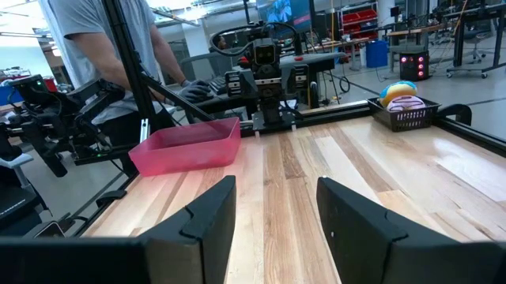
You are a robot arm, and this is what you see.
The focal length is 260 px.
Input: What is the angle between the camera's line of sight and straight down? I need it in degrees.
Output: approx. 69°
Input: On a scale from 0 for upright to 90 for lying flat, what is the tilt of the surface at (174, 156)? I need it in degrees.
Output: approx. 2°
